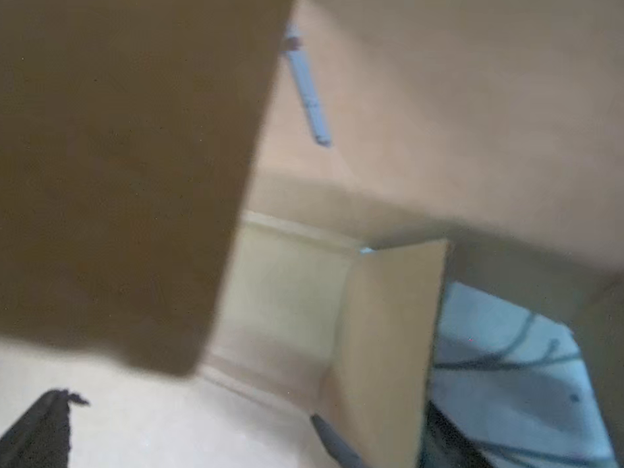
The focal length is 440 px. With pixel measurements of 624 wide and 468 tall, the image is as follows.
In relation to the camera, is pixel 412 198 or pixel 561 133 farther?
pixel 412 198

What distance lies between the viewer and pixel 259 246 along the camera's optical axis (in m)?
0.15

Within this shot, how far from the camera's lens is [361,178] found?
0.10m

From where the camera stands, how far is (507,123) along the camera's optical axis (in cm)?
6.8

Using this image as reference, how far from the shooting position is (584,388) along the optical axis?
5.04 inches

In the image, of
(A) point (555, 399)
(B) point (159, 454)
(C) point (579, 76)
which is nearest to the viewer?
(C) point (579, 76)

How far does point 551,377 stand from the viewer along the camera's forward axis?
13.0 centimetres

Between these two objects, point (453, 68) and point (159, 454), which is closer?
point (453, 68)

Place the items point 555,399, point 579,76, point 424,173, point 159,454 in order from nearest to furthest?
point 579,76
point 424,173
point 555,399
point 159,454

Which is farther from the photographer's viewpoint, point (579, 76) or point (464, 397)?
point (464, 397)

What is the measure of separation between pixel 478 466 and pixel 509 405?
52 millimetres

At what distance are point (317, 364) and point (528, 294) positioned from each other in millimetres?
60

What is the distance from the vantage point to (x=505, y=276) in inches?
4.67

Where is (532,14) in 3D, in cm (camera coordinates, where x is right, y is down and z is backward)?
(2.4, -2.3, -5.1)

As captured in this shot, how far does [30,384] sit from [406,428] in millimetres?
152

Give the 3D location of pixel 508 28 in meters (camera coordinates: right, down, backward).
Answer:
(0.022, -0.022, -0.053)

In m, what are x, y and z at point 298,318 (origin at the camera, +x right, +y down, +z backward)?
(-0.006, 0.024, -0.146)

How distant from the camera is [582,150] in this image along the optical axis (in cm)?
6.9

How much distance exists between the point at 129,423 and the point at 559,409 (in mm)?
129

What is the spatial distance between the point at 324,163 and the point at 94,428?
5.12 inches

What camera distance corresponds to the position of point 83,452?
162 millimetres

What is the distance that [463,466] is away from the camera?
8.5cm
